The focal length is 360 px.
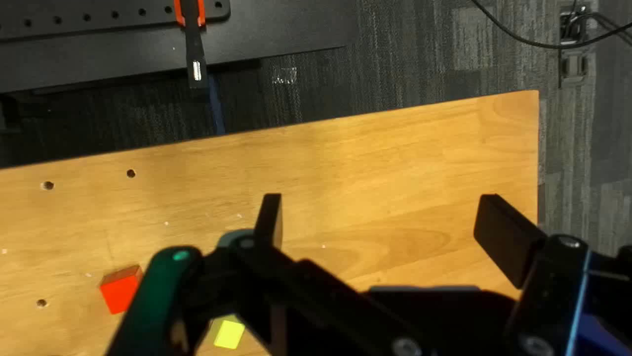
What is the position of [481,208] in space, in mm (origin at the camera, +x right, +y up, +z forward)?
(72, -13, 160)

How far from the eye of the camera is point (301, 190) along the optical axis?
1.523 feet

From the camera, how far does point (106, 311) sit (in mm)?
426

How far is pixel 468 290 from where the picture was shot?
99mm

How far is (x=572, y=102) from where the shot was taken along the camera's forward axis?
1.46 metres

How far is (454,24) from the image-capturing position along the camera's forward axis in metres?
1.27

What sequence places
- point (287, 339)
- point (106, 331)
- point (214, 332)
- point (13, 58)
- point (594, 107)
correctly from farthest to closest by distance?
1. point (594, 107)
2. point (214, 332)
3. point (106, 331)
4. point (13, 58)
5. point (287, 339)

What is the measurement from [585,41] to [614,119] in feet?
1.26

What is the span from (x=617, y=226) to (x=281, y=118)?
5.311 ft

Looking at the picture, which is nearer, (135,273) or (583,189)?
(135,273)

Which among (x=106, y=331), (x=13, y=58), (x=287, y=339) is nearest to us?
(x=287, y=339)

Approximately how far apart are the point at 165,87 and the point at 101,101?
175 mm

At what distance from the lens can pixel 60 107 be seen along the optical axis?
3.303ft

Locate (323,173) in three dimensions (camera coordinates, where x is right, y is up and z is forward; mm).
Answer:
(7, 8, 468)

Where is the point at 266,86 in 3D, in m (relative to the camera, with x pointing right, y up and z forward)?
(-0.162, 0.290, 1.133)

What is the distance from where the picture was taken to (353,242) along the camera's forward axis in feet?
1.63

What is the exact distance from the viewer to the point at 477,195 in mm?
535

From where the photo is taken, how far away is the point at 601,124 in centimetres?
152.4

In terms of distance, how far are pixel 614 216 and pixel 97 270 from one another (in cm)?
201.3

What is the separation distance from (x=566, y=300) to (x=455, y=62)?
53.58 inches

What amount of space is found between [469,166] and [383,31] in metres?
0.83

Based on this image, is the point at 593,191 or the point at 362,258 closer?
the point at 362,258
